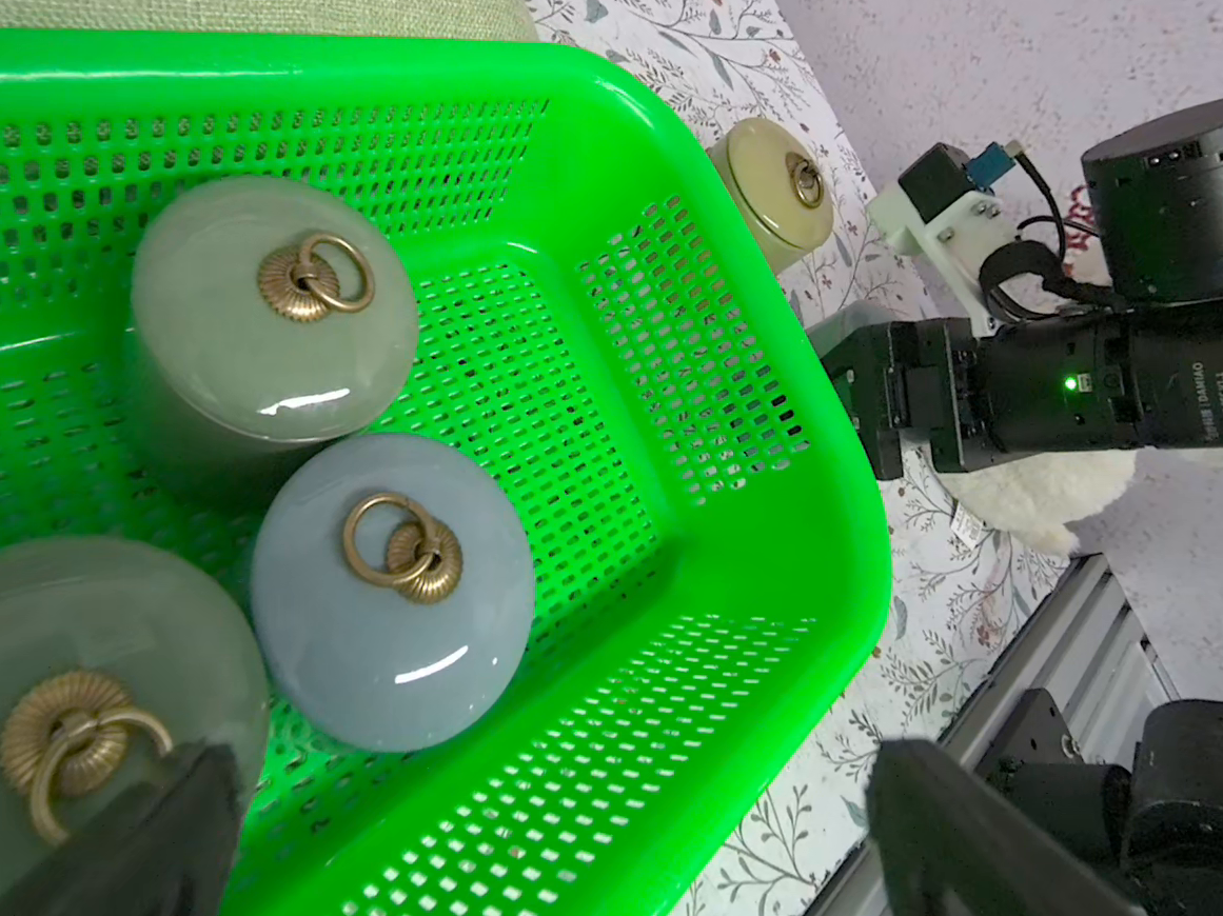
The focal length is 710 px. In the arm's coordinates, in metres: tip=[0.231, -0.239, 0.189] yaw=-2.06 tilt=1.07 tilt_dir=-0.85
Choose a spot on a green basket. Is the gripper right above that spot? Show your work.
Green basket: at (814, 516)
Going straight down, the gripper lands at: (266, 781)
Gap right in the image ≈ 0.197 m
Gap up in the image ≈ 0.097 m
Image right, in the arm's axes = (cos(yaw), sin(yaw)) = (cos(-2.06), sin(-2.06)) = (-0.470, -0.883)
Image up, in the arm's axes = (-sin(yaw), cos(yaw)) = (0.883, -0.470)
Move = gap right × image right + gap up × image up = 0.197 × (-0.470, -0.883) + 0.097 × (0.883, -0.470) = (-0.007, -0.220) m
Goal = tip + move = (0.231, -0.239) + (-0.007, -0.220) = (0.224, -0.459) m
Length of the move = √((-0.007)² + (-0.220)²) = 0.220 m
Lined up (within 0.02 m)? 0.220 ≥ 0.02, so no
